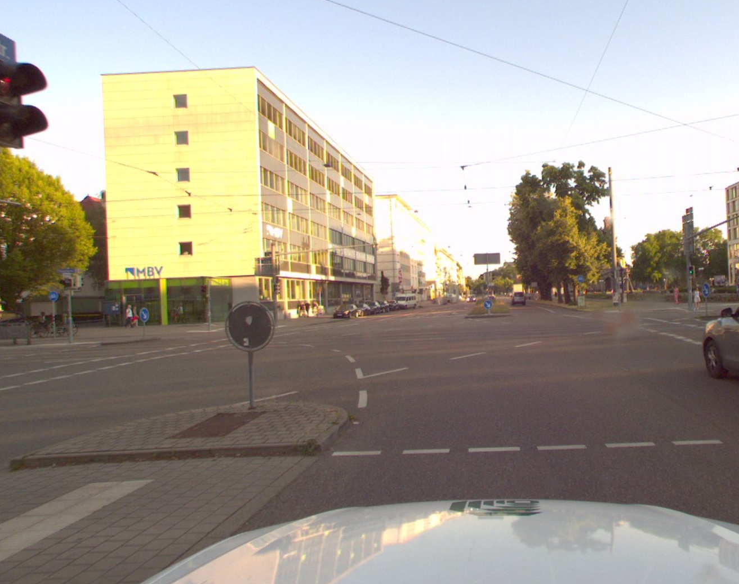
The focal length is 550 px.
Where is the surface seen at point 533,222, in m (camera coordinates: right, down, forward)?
(20.22, -8.41, 63.80)

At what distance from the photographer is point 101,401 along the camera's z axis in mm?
10661

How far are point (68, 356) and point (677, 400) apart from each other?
20933 millimetres

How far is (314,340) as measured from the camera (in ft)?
74.1

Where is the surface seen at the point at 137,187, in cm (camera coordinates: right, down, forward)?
(-1983, -925, 5488)

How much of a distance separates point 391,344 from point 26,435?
1130 cm

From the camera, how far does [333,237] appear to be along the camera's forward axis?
75.3 m

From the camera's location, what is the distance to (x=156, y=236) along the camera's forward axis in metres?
54.4

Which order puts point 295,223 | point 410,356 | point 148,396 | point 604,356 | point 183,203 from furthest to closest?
point 295,223
point 183,203
point 410,356
point 604,356
point 148,396

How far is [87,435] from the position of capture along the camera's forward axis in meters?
7.23

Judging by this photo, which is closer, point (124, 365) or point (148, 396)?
point (148, 396)

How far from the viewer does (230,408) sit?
27.0 feet

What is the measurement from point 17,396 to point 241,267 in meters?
40.3

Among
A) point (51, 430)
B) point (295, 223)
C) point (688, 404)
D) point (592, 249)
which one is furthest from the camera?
point (295, 223)

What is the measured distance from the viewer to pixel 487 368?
11.1m

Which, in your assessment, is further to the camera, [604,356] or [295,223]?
[295,223]

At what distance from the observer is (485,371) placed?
10660 mm

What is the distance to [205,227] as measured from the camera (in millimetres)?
53383

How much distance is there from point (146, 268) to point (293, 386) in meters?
42.8

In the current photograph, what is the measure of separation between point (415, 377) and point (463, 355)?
333cm

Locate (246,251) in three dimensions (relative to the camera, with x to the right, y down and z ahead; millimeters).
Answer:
(-10191, -3596, 52485)

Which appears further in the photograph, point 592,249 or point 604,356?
point 592,249

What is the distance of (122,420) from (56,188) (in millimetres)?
51678
